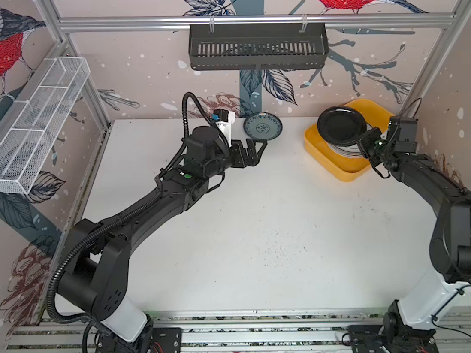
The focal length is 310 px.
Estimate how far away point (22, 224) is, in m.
0.815
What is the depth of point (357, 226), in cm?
95.6
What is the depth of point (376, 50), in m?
1.046
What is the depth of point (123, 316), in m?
0.570
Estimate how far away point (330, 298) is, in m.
0.829
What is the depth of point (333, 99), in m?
1.199
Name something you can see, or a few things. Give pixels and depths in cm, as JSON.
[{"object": "black hanging wire basket", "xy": [223, 49], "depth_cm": 107.6}]
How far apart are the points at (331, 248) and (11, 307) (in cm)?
84.6
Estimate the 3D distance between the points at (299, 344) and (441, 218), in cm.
47.1
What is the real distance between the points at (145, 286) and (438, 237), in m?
0.686
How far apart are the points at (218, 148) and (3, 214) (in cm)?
55.8
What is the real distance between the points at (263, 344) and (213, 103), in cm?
81.4
